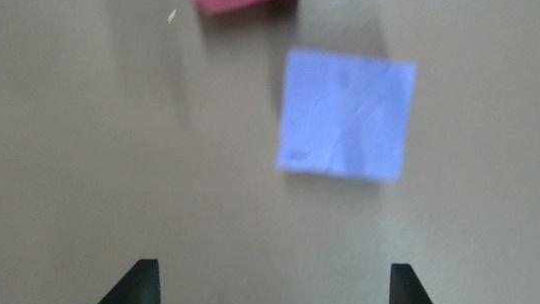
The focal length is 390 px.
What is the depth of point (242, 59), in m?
0.251
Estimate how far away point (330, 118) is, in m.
0.195
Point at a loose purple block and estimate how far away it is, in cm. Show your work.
Position in the image: (344, 116)
Edges: (282, 108), (408, 123)
Size in pixels = sqrt((408 - 282)**2 + (123 - 108)**2) = 127 px
Real size ~ 6.2 cm
Distance from the camera = focal length * real size / size in pixels = 390 * 6.2 / 127 = 19.0 cm
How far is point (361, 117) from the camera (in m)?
0.194
